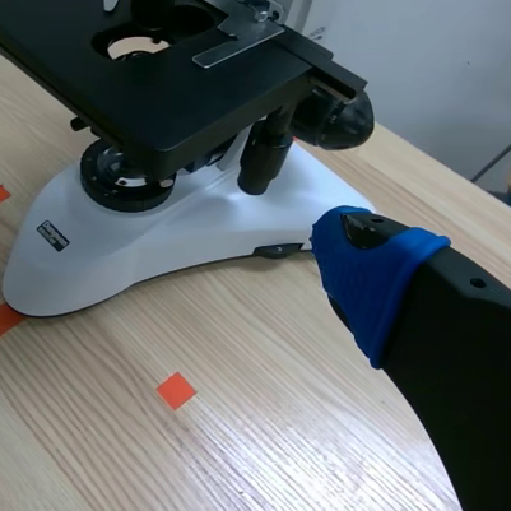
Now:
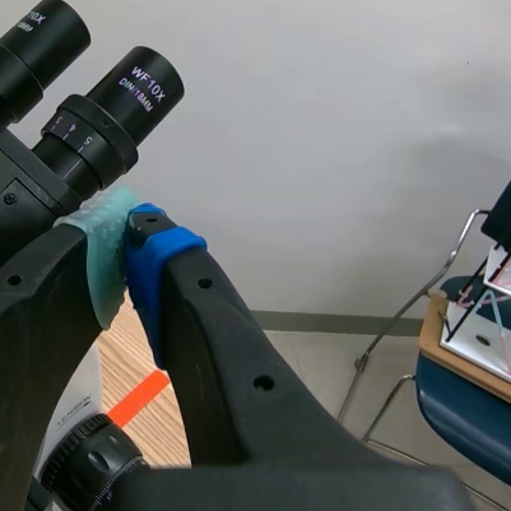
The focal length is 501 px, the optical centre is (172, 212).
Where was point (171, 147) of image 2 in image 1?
out of view
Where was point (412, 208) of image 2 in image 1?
[510, 64]
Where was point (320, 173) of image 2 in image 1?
[420, 20]
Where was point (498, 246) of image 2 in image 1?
out of view
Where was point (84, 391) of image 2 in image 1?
[324, 22]
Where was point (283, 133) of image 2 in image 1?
out of view
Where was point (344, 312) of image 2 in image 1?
hidden
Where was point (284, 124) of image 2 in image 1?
out of view
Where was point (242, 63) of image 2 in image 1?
out of view
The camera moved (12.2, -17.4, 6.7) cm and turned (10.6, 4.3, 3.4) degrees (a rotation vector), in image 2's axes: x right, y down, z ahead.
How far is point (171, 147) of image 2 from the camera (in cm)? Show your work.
In image 1: out of view, so can't triangulate
Depth by eye ≈ 123.2 cm
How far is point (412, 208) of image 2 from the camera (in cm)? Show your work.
In image 1: (510, 64)
Lens distortion: too large to triangulate
Depth by eye ≈ 133.3 cm
